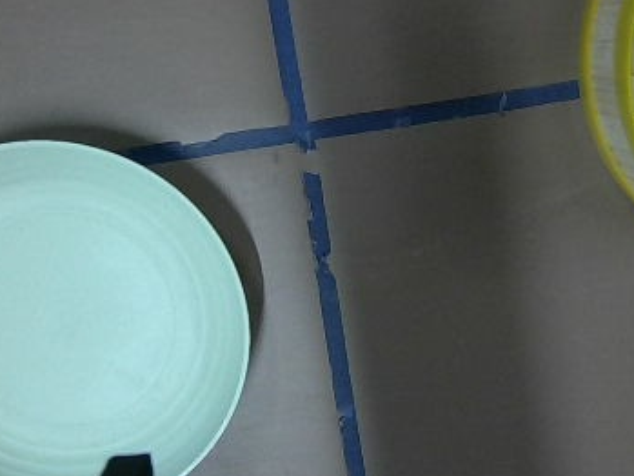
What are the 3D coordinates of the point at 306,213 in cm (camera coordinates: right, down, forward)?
(-0.6, -1.3, 44.8)

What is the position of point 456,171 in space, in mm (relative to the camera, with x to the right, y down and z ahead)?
(74, -35, 444)

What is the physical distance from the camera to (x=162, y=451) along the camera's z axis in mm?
463

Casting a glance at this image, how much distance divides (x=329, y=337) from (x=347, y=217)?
6.7 centimetres

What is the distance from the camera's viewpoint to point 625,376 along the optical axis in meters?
0.47

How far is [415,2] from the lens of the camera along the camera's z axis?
1.389 ft

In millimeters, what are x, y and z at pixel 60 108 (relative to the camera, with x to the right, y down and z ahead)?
(-132, -67, 434)

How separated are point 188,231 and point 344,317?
9.7 centimetres

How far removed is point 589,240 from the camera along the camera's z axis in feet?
1.49

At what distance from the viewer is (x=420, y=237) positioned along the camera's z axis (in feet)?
1.48

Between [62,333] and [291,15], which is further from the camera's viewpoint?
[62,333]

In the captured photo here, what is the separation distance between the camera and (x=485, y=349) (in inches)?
18.36

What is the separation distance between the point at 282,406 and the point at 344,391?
0.04 metres

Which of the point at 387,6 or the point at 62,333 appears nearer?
the point at 387,6

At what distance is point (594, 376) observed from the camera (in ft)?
1.54

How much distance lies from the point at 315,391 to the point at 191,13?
21.4 centimetres

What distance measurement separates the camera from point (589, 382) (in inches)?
18.54

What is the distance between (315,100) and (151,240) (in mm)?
112

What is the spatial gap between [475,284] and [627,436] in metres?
0.12

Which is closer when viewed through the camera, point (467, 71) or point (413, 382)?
point (467, 71)

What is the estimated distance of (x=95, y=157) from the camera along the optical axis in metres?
0.43
